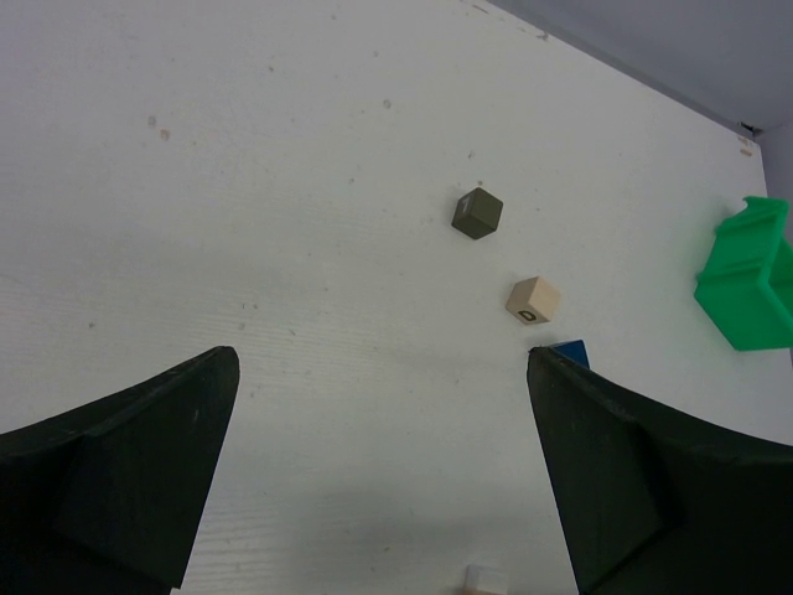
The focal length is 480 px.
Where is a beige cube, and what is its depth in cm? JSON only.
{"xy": [533, 303], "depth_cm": 41.5}
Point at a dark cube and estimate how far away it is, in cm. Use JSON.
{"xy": [477, 213], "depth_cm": 40.3}
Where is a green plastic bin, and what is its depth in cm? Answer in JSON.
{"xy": [745, 288], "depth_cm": 53.1}
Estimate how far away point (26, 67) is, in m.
0.290
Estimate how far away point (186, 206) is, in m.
0.319
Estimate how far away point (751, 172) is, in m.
0.719
